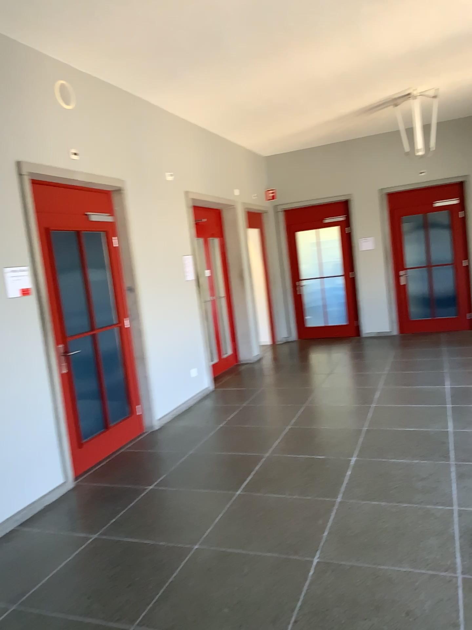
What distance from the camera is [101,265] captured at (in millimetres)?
4719

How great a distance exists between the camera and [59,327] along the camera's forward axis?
4012 millimetres

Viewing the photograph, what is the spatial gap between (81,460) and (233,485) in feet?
4.29

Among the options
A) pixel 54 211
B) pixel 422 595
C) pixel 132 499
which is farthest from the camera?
pixel 54 211

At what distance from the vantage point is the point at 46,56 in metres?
4.11

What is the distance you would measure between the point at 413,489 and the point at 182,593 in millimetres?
1602

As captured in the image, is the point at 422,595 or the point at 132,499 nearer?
the point at 422,595

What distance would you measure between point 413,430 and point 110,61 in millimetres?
4009

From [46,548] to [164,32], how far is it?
3.66 metres

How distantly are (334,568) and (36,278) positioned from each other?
2.70m

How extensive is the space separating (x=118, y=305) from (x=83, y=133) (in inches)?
60.7

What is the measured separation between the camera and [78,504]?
3598mm

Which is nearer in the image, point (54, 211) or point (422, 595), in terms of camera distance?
point (422, 595)

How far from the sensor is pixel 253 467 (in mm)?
3932

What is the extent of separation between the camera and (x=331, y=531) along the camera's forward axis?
2924 millimetres

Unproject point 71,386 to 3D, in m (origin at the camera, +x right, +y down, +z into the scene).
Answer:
(-1.29, 0.62, 4.16)

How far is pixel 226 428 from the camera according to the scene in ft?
16.1

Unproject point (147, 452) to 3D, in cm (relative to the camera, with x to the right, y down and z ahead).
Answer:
(-75, 124, 449)

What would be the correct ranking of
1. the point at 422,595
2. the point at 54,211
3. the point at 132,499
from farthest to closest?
the point at 54,211
the point at 132,499
the point at 422,595

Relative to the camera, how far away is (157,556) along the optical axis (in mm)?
2873

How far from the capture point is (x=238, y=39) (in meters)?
4.30

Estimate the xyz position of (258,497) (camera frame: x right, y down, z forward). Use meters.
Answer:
(0.15, 1.24, 3.44)
